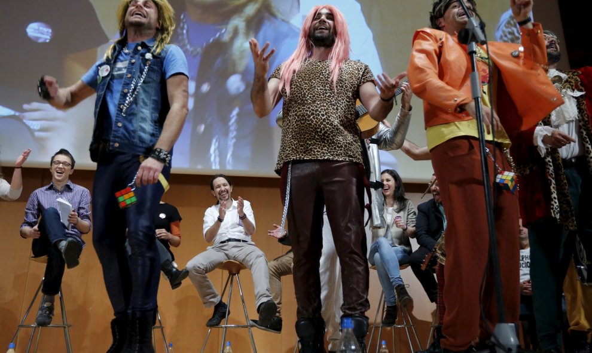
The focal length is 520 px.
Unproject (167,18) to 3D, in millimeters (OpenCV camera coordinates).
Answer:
(-578, -711, 2326)

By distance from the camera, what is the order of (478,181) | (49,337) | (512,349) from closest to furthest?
(512,349)
(478,181)
(49,337)

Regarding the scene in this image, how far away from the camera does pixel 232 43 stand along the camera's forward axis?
5.47 metres

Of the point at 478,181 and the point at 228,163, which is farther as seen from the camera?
the point at 228,163

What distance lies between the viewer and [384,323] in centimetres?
436

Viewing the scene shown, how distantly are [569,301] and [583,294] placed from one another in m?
0.10

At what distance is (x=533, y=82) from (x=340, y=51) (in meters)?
0.87

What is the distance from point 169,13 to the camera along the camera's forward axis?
7.68 feet

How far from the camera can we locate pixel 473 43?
1889 millimetres

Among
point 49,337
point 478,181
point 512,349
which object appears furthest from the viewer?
point 49,337

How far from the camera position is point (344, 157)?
2.21 metres

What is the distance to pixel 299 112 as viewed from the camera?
91.2 inches

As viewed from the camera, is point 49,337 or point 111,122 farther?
point 49,337

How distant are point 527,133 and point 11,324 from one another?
16.7 feet

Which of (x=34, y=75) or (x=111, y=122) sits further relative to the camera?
(x=34, y=75)

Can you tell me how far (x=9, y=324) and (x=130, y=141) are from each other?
4.20 m

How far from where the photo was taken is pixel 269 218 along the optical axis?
603cm

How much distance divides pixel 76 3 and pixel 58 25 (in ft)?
0.99

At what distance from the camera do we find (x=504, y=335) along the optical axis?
1595mm

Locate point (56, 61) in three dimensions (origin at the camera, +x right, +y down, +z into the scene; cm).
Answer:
(-239, -115, 516)

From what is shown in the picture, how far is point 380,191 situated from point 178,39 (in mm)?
2753

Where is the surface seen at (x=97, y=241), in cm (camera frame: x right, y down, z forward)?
(-77, 25, 199)

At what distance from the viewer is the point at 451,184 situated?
206cm
